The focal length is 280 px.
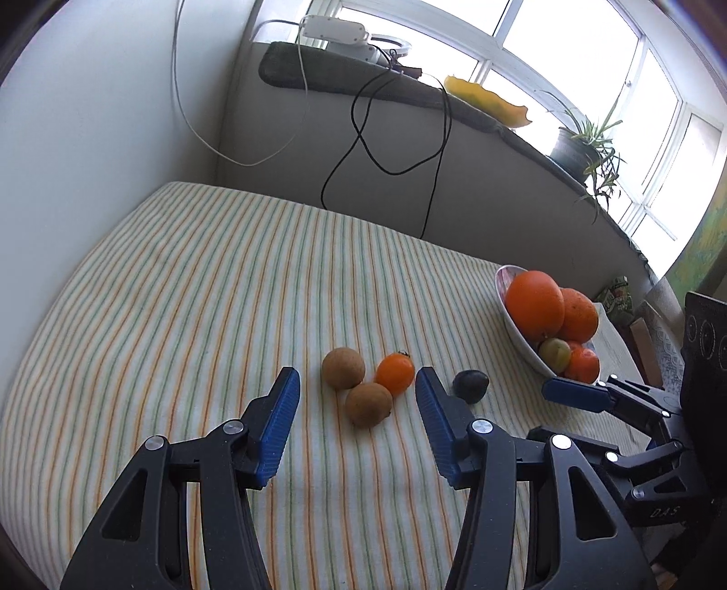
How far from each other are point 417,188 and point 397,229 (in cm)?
9.9

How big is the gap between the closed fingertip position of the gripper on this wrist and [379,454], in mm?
54

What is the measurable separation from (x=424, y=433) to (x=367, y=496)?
0.06 metres

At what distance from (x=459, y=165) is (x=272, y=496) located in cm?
54.7

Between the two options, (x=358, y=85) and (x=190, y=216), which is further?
(x=358, y=85)

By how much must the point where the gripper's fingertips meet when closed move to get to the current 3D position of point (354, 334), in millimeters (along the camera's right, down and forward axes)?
(-2, -11, 70)

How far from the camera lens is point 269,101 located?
0.36 m

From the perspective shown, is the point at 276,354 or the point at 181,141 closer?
the point at 276,354

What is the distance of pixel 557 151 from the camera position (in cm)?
50.3

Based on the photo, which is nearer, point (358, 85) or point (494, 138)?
point (358, 85)

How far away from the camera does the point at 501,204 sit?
512mm

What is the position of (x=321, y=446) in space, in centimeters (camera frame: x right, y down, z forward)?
(-2.0, 7.8, 13.5)

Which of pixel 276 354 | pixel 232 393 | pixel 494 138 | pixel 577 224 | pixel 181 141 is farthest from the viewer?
pixel 577 224

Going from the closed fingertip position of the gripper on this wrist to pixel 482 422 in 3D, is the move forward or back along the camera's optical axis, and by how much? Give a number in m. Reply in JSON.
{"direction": "back", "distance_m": 0.053}

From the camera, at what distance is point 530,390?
0.705 ft

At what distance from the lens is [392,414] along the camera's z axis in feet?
0.54

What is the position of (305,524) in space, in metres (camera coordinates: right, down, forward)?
(-0.025, 0.108, 0.101)

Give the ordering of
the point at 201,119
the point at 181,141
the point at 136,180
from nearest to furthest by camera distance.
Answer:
the point at 136,180 < the point at 181,141 < the point at 201,119

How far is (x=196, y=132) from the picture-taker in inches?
11.71

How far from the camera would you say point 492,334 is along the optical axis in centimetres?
25.1

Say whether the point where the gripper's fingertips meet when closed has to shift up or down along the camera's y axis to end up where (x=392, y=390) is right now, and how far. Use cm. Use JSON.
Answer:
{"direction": "down", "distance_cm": 2.0}

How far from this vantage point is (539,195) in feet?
1.61

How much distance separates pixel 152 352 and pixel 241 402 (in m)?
0.06

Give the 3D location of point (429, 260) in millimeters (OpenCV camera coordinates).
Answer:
(80, -46, 303)

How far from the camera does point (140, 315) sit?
143 mm

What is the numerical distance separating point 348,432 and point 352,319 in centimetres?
8.7

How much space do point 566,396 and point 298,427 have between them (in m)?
0.18
